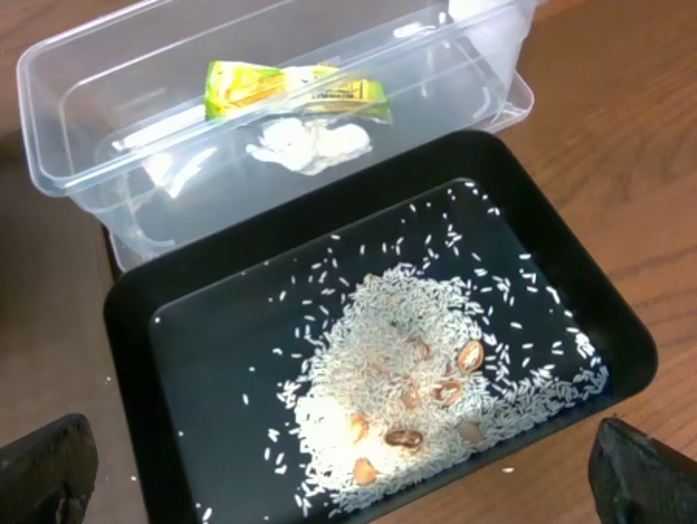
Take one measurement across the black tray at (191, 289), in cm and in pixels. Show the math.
True span ≈ 27.1 cm
Opposite edges: (134, 446), (584, 252)
Apparent span = sqrt((584 - 134)^2 + (446 - 252)^2) = 490 px
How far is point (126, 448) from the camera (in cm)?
29.9
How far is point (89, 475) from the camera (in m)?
0.094
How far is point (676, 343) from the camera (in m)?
0.284
